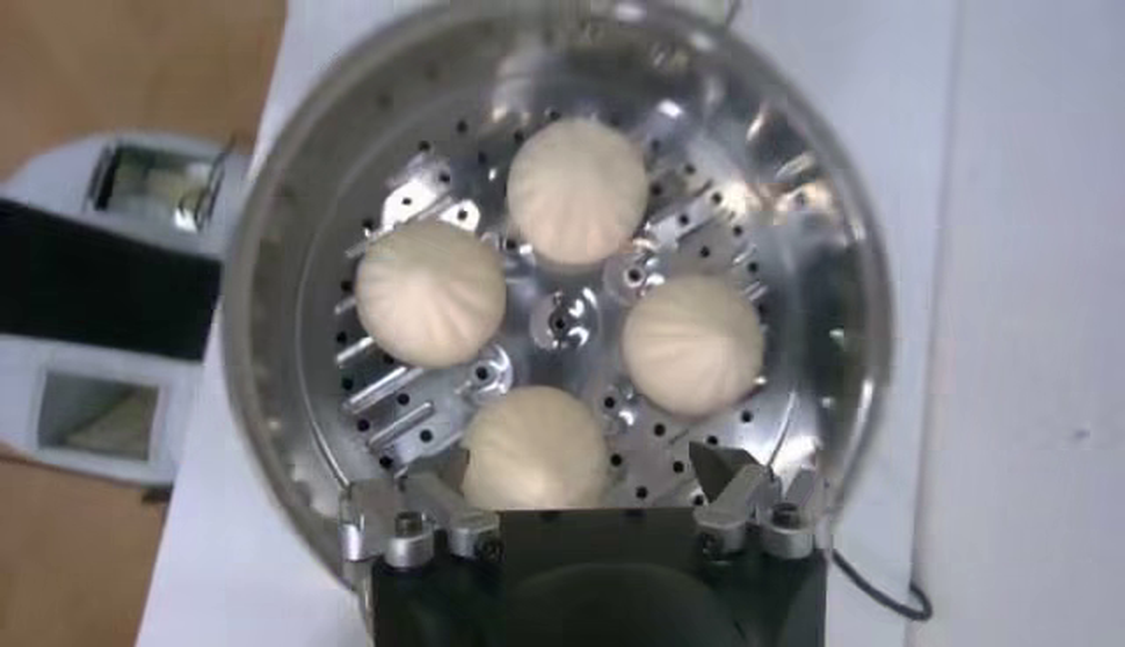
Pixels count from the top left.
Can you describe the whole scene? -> A shiny metal steamer pot holding four pale buns sits on a white surface, seen from above. A black gripper with metal jaws reaches in from the bottom edge. On the left there is a white and black object with openings in it, and a brown surface lies beyond the table.
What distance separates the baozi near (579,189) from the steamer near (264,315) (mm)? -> approx. 160 mm
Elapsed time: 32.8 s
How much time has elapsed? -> 32.8 seconds
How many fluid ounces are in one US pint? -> There are 16 US fluid ounces in one US pint.
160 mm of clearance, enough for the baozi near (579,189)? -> yes
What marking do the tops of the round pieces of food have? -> Pleated folds
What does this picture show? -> A robot gripper is held over a round metal steamer with four pale buns inside.
